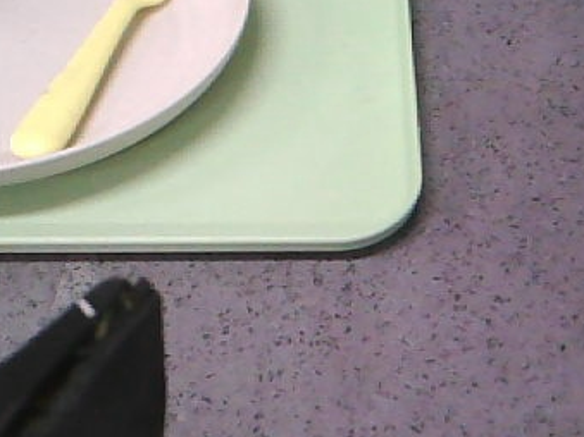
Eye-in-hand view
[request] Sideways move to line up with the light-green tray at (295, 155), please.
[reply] 3 centimetres left
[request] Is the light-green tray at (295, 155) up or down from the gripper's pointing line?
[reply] Down
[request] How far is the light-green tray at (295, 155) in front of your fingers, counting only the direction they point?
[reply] Around 23 centimetres
